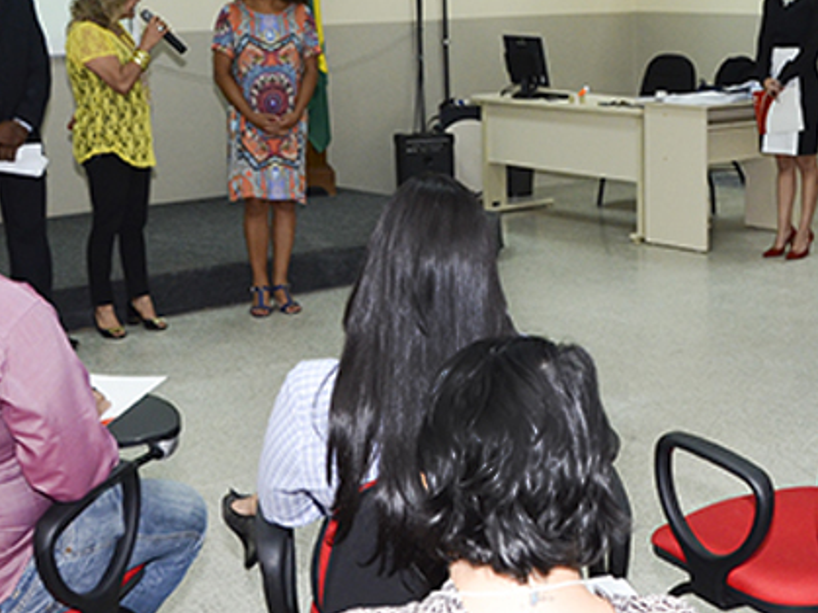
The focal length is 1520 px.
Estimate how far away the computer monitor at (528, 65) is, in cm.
860.9
